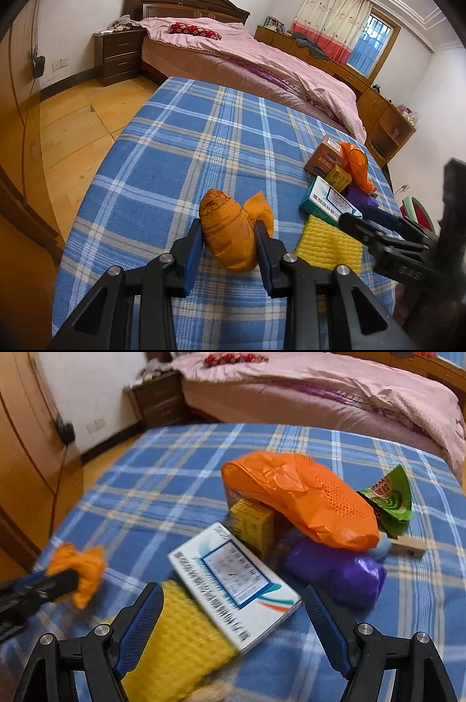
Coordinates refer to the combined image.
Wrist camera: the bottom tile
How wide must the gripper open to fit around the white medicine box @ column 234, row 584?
4.8 cm.

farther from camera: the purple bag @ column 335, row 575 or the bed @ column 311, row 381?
The bed.

